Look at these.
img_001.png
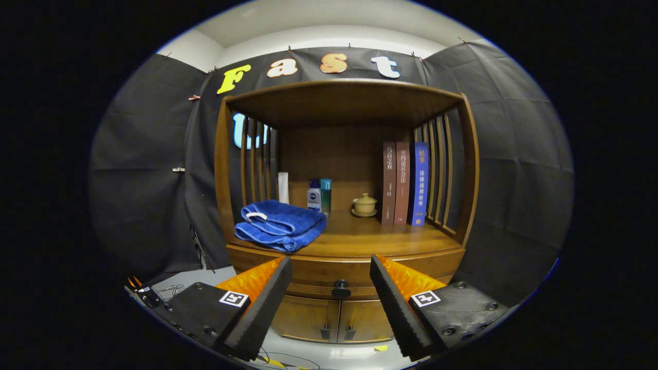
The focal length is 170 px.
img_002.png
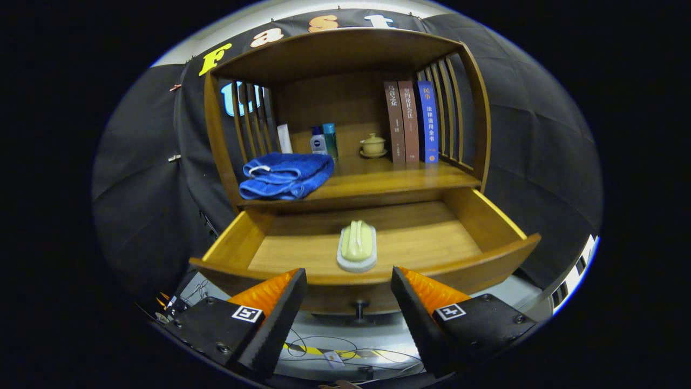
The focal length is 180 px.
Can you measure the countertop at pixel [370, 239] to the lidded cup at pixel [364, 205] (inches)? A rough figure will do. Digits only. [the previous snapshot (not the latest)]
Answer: 7
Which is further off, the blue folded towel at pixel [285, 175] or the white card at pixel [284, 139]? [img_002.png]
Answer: white card
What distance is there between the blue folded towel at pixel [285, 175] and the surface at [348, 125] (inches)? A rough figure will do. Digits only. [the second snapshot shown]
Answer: 14
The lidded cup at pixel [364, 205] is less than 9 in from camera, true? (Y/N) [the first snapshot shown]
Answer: N.
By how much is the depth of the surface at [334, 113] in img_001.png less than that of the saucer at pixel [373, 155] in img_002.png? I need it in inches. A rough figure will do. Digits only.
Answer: 3
